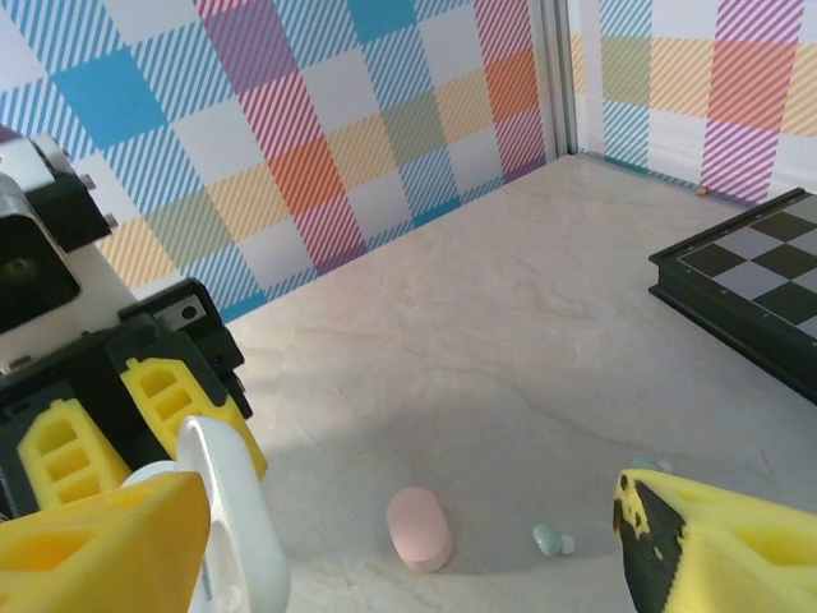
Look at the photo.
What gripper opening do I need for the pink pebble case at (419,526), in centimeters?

Close to 4.1 centimeters.

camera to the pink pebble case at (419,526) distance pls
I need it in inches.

14.0 inches, roughly.

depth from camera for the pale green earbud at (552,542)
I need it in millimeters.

333 millimeters or so.

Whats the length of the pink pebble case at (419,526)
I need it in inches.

It's 2.4 inches long.

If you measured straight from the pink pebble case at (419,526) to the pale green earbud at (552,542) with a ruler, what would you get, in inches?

Looks like 3.6 inches.

